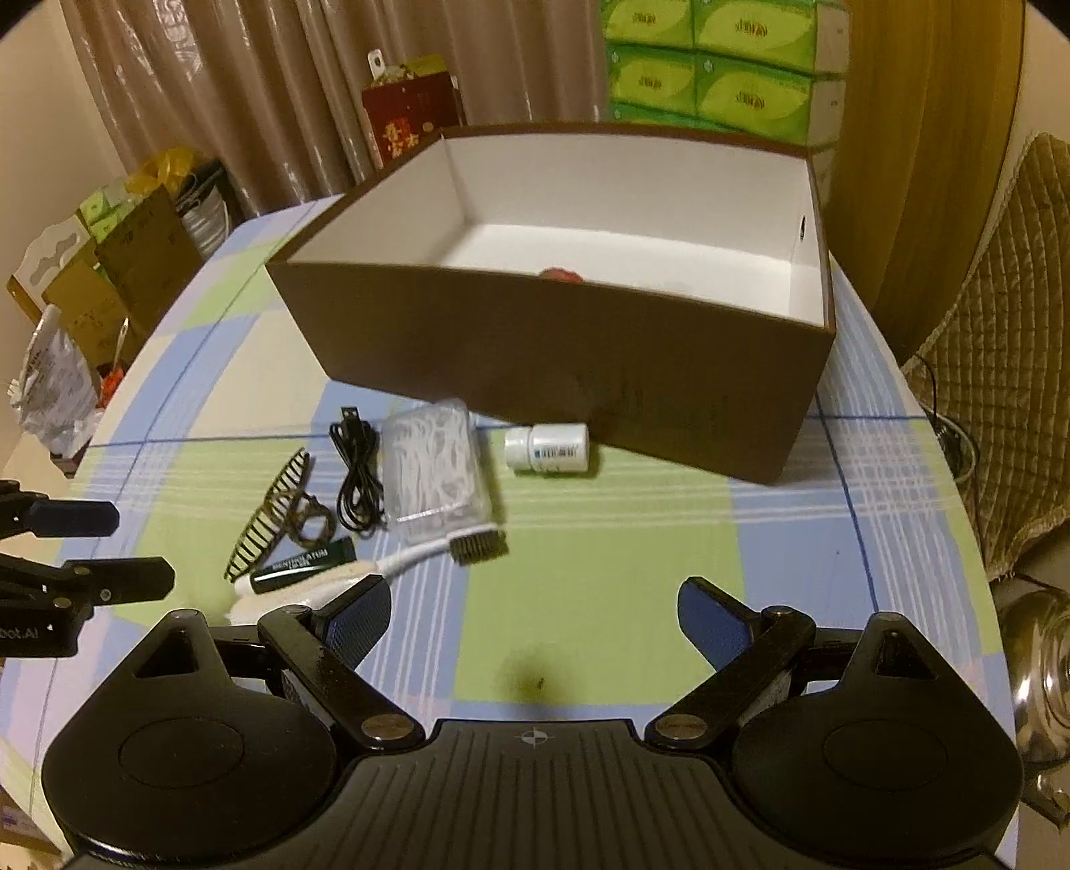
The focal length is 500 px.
width of the bottle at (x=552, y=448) less than 15 millimetres? Reply YES or NO. NO
Toward the bottle at (x=552, y=448), how far does the box at (x=693, y=342) need to go in each camera direction: left/right, up/down, forward/back? (Unit: millimetres) left by 60, down by 45, forward by 71
